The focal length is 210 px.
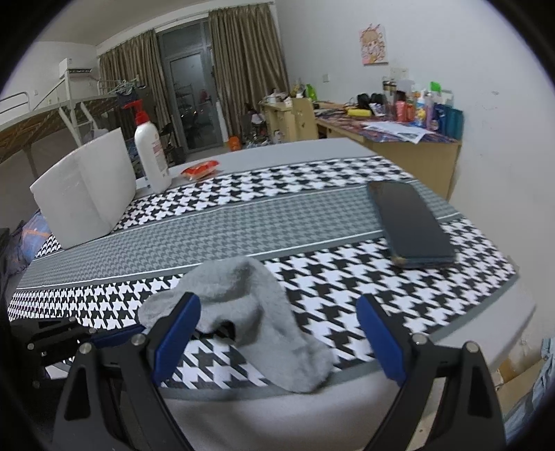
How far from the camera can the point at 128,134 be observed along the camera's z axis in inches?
113.50

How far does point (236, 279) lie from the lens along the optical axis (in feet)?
0.50

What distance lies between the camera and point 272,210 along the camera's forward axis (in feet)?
0.89

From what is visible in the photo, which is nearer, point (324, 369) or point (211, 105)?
point (324, 369)

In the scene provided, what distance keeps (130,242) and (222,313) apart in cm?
21.9

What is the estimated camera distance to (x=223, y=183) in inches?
14.26

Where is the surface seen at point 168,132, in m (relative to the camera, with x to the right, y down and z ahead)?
(-1.475, -1.397, 2.340)

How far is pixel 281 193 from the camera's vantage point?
30.6 cm

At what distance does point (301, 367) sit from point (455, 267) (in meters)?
0.18

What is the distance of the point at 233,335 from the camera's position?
0.14 m

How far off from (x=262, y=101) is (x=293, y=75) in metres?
0.67

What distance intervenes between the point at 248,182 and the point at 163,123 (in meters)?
3.79

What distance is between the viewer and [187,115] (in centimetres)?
318.8

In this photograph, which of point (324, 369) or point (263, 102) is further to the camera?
point (263, 102)

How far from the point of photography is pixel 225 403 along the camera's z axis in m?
0.10

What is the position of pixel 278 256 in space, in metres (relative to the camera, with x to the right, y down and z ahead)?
(0.001, 0.019, 0.205)

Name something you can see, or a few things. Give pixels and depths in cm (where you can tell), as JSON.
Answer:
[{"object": "dark phone", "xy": [412, 222], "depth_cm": 20.1}, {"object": "red packet", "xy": [201, 170], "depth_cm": 38.0}, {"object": "cluttered desk", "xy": [398, 138], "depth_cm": 55.6}, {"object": "white box", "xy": [83, 187]}, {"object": "sock", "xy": [250, 312], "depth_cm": 13.8}, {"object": "white pump bottle", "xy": [150, 152], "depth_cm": 32.6}]

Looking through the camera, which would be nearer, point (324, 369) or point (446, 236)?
point (324, 369)
